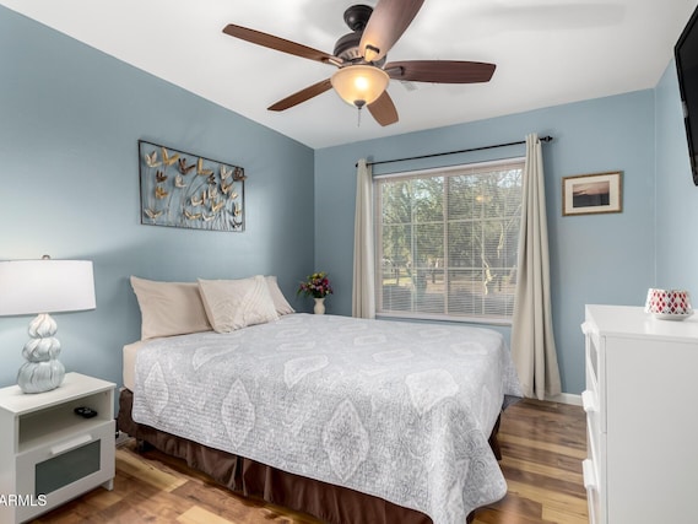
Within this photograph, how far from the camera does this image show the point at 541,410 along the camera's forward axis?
9.82 feet

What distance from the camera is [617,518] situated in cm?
109

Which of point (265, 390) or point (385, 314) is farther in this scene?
point (385, 314)

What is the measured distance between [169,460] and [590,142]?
394 cm

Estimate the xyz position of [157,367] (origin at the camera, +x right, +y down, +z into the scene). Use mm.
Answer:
(-1100, 607, 2129)

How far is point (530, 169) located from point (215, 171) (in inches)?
108

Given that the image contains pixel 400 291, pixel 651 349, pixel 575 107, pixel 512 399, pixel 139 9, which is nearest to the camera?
pixel 651 349

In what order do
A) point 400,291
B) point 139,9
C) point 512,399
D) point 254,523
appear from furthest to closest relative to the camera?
point 400,291 > point 512,399 > point 139,9 > point 254,523

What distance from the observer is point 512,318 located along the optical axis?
3381 millimetres

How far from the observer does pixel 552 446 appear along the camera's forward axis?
2.39m

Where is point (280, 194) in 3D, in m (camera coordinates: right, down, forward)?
(-0.73, -0.72, 3.95)

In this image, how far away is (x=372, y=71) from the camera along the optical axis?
1.77m

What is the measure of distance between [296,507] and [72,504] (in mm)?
1140

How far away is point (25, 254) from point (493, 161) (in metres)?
3.58

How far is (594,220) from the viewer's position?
3.11 metres

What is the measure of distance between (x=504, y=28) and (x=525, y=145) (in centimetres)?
138

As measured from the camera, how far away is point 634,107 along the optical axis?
294 centimetres

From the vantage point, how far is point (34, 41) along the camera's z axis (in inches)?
83.3

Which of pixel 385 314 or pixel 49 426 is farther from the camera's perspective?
pixel 385 314

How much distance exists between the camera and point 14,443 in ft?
5.32

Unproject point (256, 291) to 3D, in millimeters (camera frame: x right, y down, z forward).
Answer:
(-747, 240, 3005)

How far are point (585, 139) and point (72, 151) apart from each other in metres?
3.82
